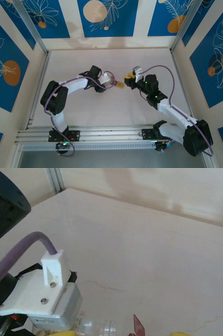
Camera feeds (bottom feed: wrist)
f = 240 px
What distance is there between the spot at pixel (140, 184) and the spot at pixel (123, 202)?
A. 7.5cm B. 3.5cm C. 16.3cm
A. 7.5cm

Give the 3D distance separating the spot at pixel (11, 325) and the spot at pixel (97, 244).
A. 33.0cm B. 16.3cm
A. 33.0cm

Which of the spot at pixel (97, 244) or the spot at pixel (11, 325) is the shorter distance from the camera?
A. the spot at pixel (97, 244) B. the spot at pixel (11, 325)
B. the spot at pixel (11, 325)

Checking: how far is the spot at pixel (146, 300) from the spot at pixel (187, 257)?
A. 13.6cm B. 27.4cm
A. 13.6cm

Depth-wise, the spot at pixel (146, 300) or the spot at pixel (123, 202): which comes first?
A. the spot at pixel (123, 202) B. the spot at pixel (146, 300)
B. the spot at pixel (146, 300)

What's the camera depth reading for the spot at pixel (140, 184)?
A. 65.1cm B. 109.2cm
A. 65.1cm

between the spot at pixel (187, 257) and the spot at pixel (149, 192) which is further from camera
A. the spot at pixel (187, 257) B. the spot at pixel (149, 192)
B. the spot at pixel (149, 192)

